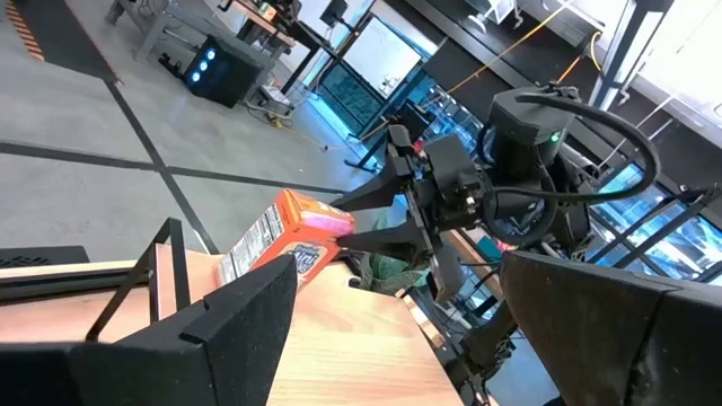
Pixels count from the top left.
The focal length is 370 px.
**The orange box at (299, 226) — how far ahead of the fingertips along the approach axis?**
7.3 inches

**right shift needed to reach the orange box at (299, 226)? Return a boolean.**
False

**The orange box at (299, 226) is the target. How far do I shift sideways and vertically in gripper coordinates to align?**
Left 2.6 inches; down 2.5 inches

